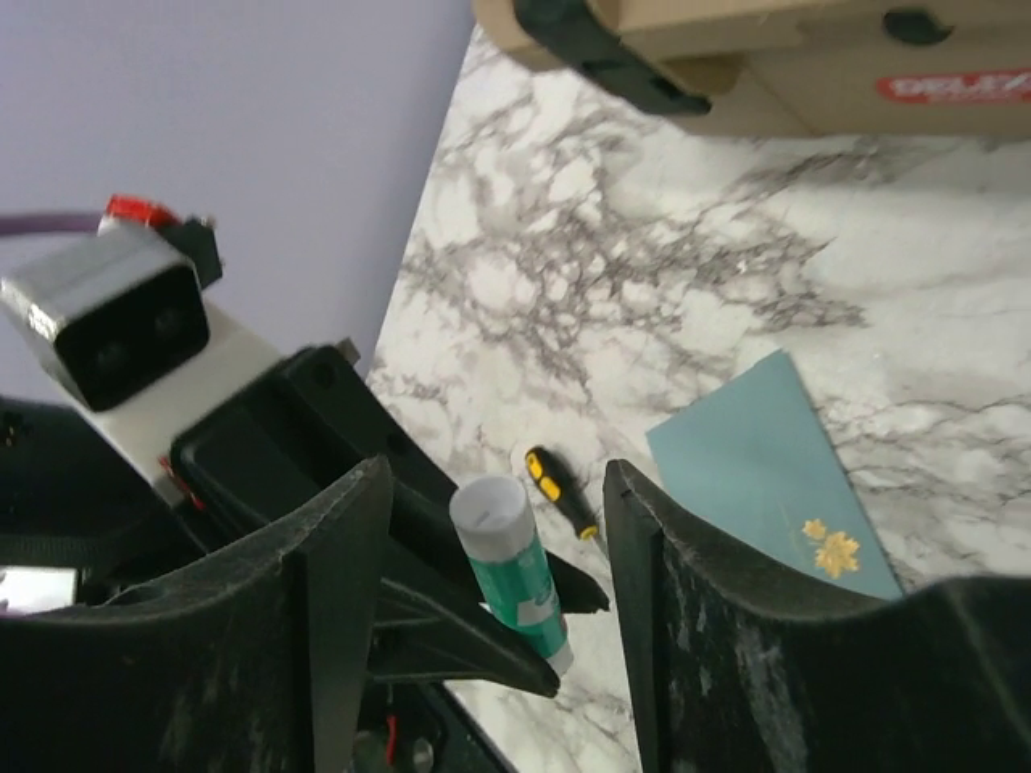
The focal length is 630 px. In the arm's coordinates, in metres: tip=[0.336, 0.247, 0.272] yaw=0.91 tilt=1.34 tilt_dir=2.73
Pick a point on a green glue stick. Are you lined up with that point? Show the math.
Green glue stick: pixel (492, 516)
Spot straight below the gripper: (899, 548)
Offset right in the picture: about -0.010 m
Offset up in the picture: about -0.008 m (measured in the arm's xy plane; from this camera angle, the point appears above the landing spot)
Picture right, in the arm's axes = (cos(yaw), sin(yaw)) = (cos(0.91), sin(0.91)) = (0.614, 0.790)
Picture up, in the arm's axes = (-sin(yaw), cos(yaw)) = (-0.790, 0.614)
Move = offset right * picture right + offset up * picture up = -0.010 * (0.614, 0.790) + (-0.008) * (-0.790, 0.614) = (0.000, -0.013) m
Goal = tip + move = (0.336, 0.247) + (0.000, -0.013) = (0.336, 0.234) m
Length of the move = sqrt(0.000^2 + (-0.013)^2) = 0.013 m
Lined up (within 0.02 m)? 0.013 < 0.02, so yes
